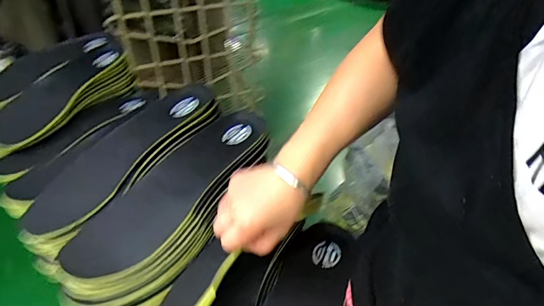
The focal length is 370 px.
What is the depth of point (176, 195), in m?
0.48
